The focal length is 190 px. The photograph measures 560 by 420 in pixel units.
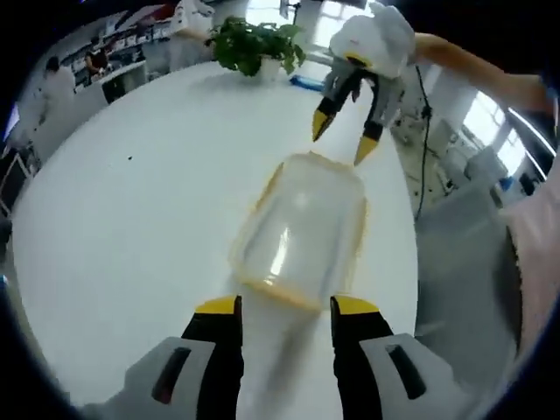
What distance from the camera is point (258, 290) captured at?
0.644 ft

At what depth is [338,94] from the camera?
0.661 feet

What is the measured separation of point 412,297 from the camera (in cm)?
21.6

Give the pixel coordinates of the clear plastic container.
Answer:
[303, 230]

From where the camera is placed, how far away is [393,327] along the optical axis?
0.186 m

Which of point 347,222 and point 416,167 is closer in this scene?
point 347,222

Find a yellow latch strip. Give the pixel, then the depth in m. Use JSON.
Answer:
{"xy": [276, 291], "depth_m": 0.199}

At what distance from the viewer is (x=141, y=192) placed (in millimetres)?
238

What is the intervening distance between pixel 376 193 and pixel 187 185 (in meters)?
0.343

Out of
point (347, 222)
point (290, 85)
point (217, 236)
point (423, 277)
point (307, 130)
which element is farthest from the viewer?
point (290, 85)

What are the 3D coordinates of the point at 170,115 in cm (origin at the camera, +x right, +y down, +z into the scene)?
(-31.6, -25.8, 38.9)

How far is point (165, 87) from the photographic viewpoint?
1.806 ft

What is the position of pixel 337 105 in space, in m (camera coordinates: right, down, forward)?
(0.070, -0.141, 0.215)

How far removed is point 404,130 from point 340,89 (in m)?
3.642

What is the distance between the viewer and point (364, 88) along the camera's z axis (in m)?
1.023

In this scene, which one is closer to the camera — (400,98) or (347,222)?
(400,98)

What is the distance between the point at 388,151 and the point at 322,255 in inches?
16.14

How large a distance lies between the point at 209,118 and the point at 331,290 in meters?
0.450

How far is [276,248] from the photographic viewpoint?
0.764 ft
